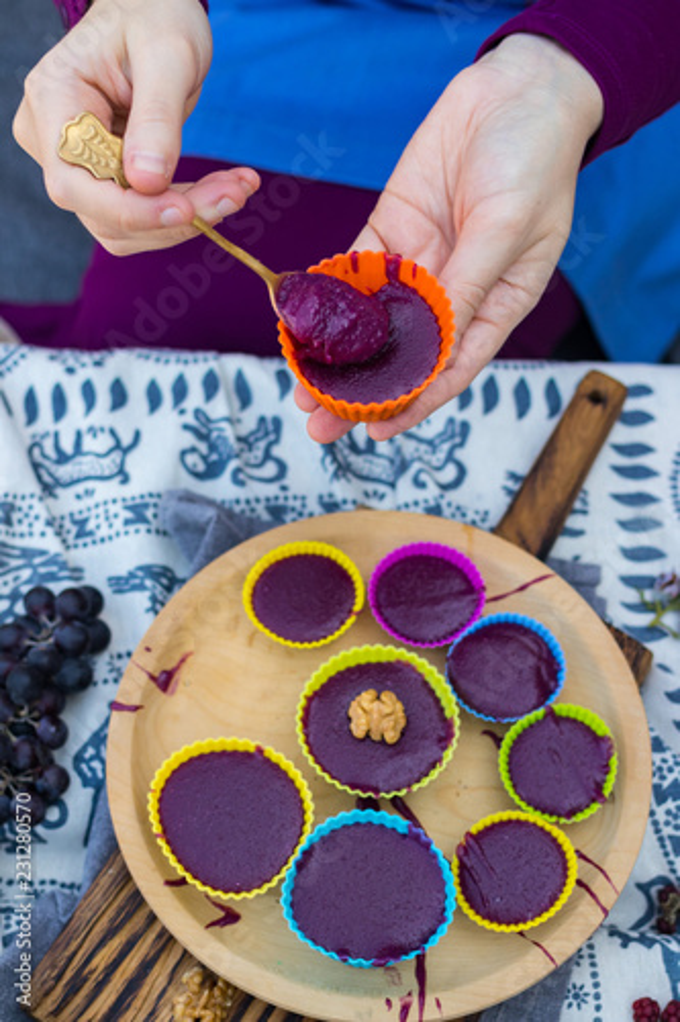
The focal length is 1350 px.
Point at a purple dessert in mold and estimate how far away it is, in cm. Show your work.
Pixel: (368, 892)
Edges: (293, 892), (446, 892)
Span in pixels = 446 − 293 = 153 px
Real span ≈ 5.8 cm
Depth = focal length × real span / span in pixels = 1350 × 5.8 / 153 = 51.2 cm
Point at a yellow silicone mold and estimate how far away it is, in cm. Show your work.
Pixel: (225, 749)
Edges: (152, 783), (311, 828)
Span in pixels = √((311 − 152)² + (828 − 783)²) = 165 px
Real span ≈ 6.7 cm
Depth = focal length × real span / span in pixels = 1350 × 6.7 / 165 = 54.8 cm
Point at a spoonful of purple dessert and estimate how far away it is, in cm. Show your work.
Pixel: (293, 293)
Edges: (64, 125), (378, 350)
Span in pixels = √((378 − 64)² + (350 − 125)²) = 386 px
Real span ≈ 15.3 cm
Depth = focal length × real span / span in pixels = 1350 × 15.3 / 386 = 53.5 cm
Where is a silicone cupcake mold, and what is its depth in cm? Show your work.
Pixel: (401, 348)
Edges: (340, 415), (421, 266)
Span in pixels = √((421 − 340)² + (415 − 266)²) = 170 px
Real span ≈ 7.0 cm
Depth = focal length × real span / span in pixels = 1350 × 7.0 / 170 = 55.6 cm
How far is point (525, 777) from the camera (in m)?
0.542
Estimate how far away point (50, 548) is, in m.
0.651
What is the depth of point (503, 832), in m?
0.529
